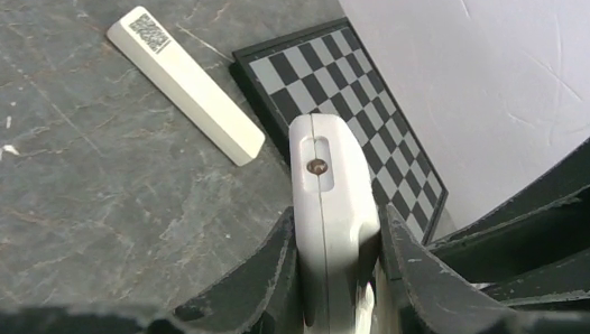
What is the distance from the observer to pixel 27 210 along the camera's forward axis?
28.6 centimetres

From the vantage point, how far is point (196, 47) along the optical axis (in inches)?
17.89

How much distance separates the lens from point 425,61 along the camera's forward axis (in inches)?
30.34

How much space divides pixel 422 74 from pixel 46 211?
62.6cm

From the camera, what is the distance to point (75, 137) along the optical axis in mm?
326

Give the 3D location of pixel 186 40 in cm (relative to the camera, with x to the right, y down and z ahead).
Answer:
(-9.6, -11.4, 44.7)

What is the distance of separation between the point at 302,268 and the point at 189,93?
300 mm

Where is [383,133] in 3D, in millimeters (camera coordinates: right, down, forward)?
(120, -44, 643)

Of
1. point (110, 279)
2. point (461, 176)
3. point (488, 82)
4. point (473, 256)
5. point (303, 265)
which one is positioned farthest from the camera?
point (461, 176)

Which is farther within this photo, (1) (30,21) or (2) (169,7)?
(2) (169,7)

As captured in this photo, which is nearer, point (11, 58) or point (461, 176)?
point (11, 58)

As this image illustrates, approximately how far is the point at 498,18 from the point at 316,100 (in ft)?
1.174

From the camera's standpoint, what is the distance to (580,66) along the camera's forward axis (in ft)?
2.163

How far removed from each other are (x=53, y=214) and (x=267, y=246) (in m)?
0.227

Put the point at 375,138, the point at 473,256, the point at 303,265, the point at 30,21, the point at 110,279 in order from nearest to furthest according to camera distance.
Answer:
the point at 303,265 < the point at 473,256 < the point at 110,279 < the point at 30,21 < the point at 375,138

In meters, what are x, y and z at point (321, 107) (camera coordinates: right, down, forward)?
(0.031, -0.067, 0.543)

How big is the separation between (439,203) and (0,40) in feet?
1.846

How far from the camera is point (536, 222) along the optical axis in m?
0.194

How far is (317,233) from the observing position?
0.111 m

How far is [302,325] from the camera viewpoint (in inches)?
5.01

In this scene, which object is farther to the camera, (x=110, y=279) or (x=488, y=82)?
(x=488, y=82)

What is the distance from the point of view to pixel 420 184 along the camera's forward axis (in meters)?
0.669

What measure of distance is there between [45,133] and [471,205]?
0.664 m
